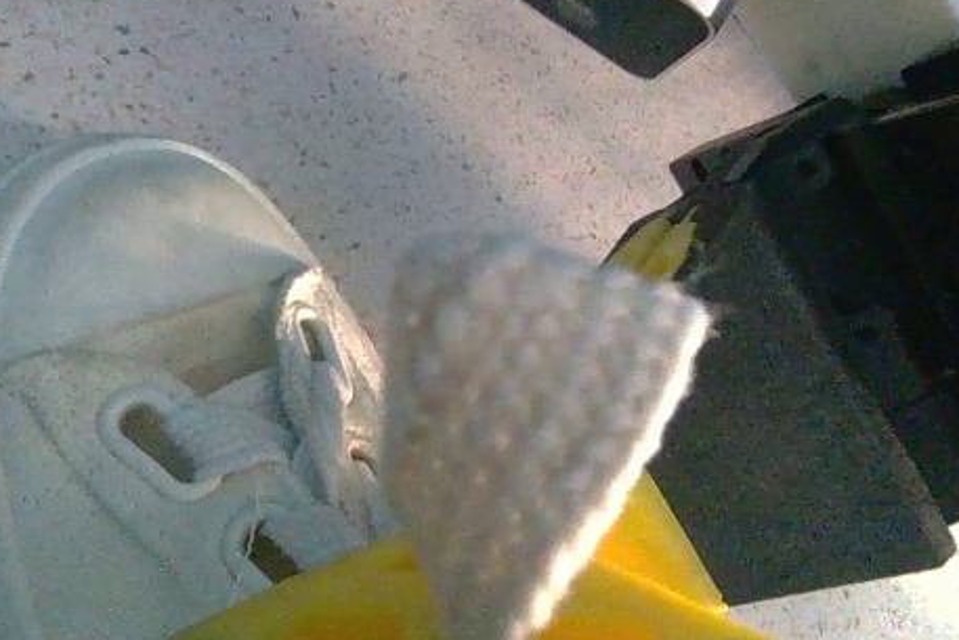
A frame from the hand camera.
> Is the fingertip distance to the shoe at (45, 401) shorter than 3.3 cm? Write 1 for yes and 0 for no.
0
